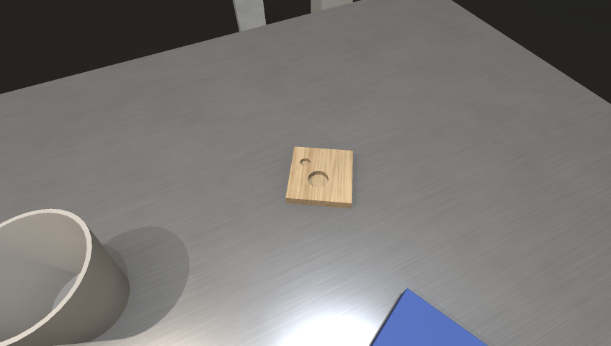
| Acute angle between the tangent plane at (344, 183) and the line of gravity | 90 degrees |
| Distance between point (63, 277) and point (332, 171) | 10 inches |
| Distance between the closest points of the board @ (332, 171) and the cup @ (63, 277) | 6 inches |
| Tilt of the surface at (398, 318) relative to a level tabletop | 0 degrees |
